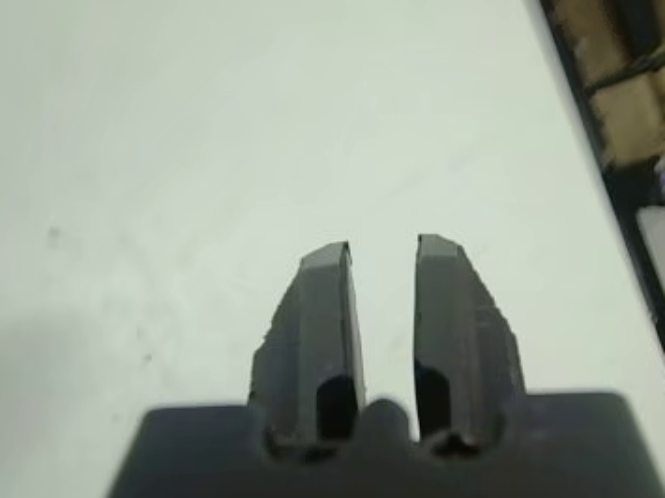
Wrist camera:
**how far is the spot at (x=542, y=380) from the spot at (x=572, y=362) in real life**
1.9 inches.

**Are the camera and the spot at (x=587, y=85) separated by more than 200 inches? Yes or no?**
No.

**From where this photo was taken, how far away is the spot at (x=467, y=143)?**
13.3 inches.

**Estimate the camera's range to the spot at (x=572, y=362).**
14.6 inches.

**What distance separates the spot at (x=59, y=251) from the camera?**
6.8 inches.

**between the spot at (x=542, y=380) and the spot at (x=23, y=317) which is further from camera**
The spot at (x=542, y=380).

**How far into the scene is the spot at (x=656, y=146), counting from the camera?**
90.5 inches.

